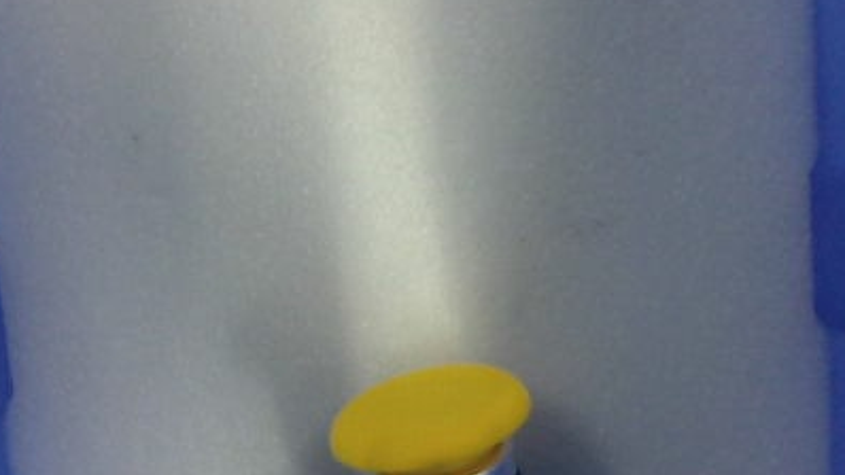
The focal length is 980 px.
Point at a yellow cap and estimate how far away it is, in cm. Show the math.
Location: (427, 427)
Opposite edges: (332, 451), (530, 401)
Apparent size = √((530 - 332)² + (451 - 401)²) = 204 px
True size ≈ 3.9 cm
Distance = focal length × true size / apparent size = 980 × 3.9 / 204 = 18.7 cm
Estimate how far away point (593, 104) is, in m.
0.20
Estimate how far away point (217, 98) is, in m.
0.20
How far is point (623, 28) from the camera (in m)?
0.20
